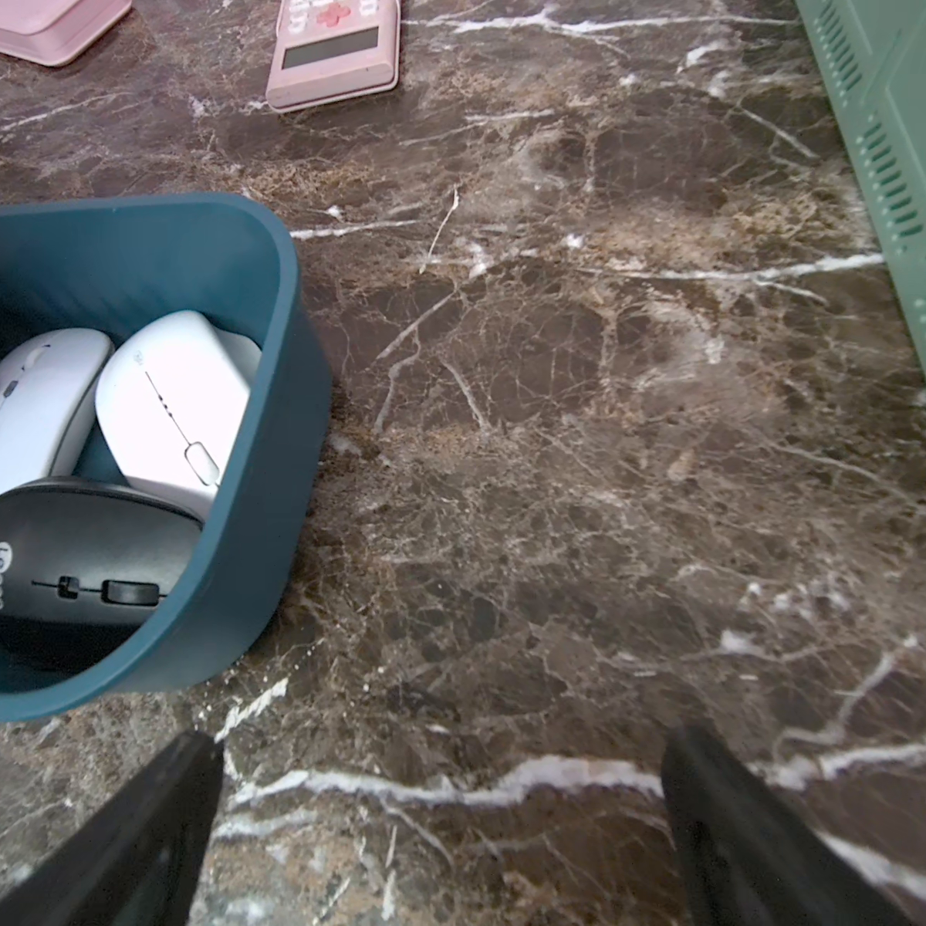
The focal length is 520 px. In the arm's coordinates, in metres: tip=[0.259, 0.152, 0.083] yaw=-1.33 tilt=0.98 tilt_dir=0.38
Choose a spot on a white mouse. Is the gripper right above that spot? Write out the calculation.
White mouse: at (30, 422)
Where the gripper would land: (484, 765)
Offset right in the image ≈ -0.180 m
Offset up in the image ≈ 0.115 m
Image right, in the arm's axes = (cos(yaw), sin(yaw)) = (cos(-1.33), sin(-1.33)) = (0.238, -0.971)
Image up, in the arm's axes = (-sin(yaw), cos(yaw)) = (0.971, 0.238)
Move = offset right · image right + offset up · image up = -0.180 · (0.238, -0.971) + 0.115 · (0.971, 0.238) = (0.069, 0.202) m
Goal = tip + move = (0.259, 0.152) + (0.069, 0.202) = (0.328, 0.354) m
Distance to move = √(0.069² + 0.202²) = 0.213 m
Lined up (within 0.02 m)? 0.213 ≥ 0.02, so no
